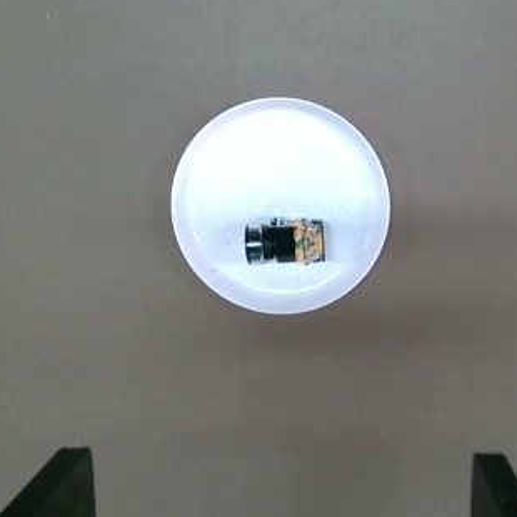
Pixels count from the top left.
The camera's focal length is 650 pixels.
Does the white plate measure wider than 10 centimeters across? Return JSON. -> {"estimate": true}
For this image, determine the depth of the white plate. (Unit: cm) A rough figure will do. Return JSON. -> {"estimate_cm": 55}
